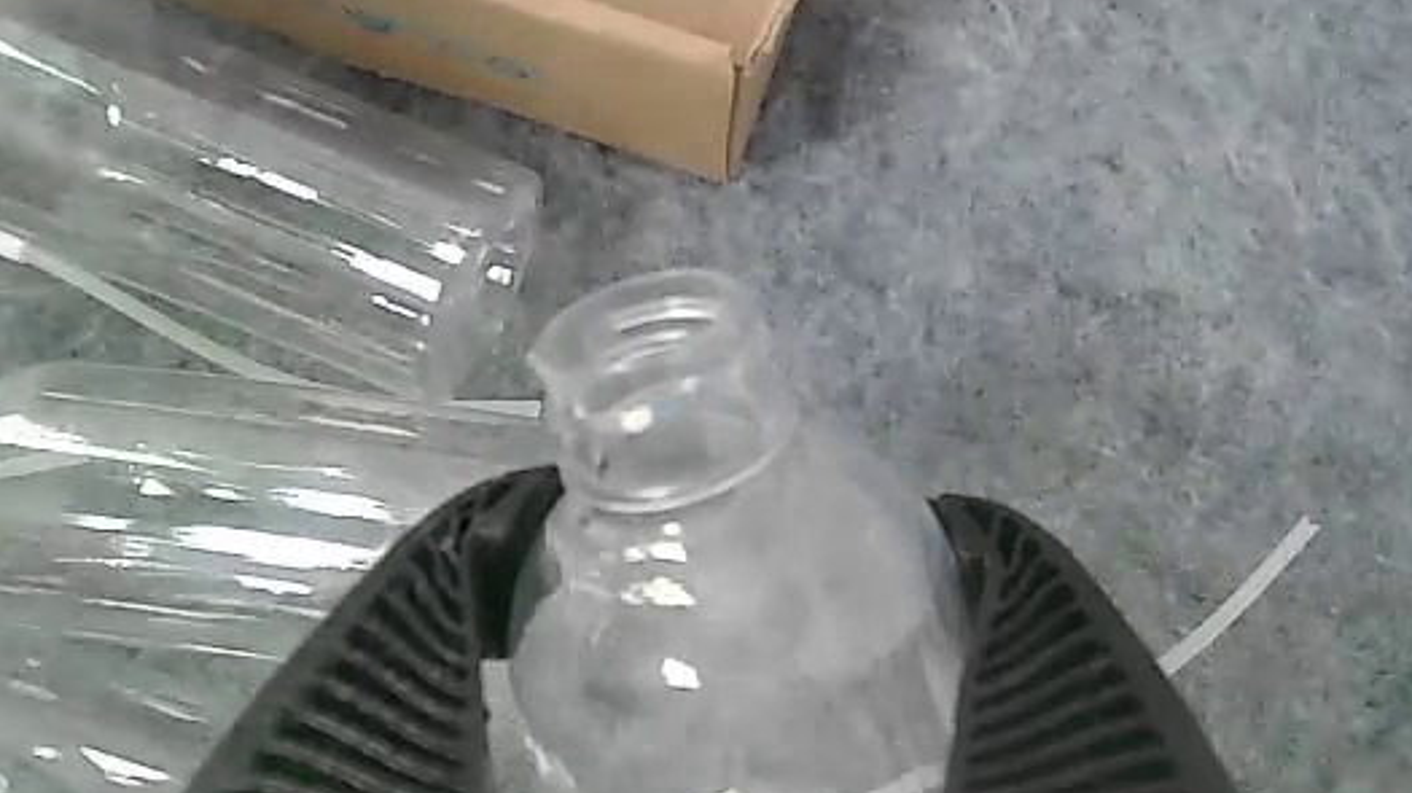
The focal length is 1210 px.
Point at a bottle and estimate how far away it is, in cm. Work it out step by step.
Position in the image: (165, 168)
Endpoints: (152, 322), (259, 60)
Span in pixels = √((259 - 152)² + (322 - 60)²) = 283 px
True span ≈ 5.1 cm
Depth = focal length · true span / span in pixels = 1210 · 5.1 / 283 = 21.8 cm
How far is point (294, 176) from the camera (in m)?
0.219
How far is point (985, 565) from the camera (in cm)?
11.5
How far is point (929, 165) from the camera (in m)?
0.223
